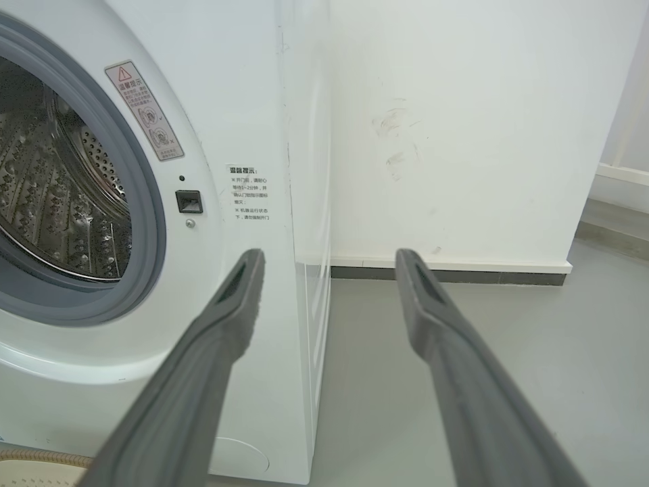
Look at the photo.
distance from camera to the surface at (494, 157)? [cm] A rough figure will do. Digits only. 83
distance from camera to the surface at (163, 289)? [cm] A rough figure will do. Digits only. 37
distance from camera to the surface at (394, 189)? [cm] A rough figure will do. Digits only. 90
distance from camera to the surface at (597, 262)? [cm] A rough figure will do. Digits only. 108
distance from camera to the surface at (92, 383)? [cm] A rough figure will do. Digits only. 43
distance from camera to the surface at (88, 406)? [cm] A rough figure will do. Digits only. 46
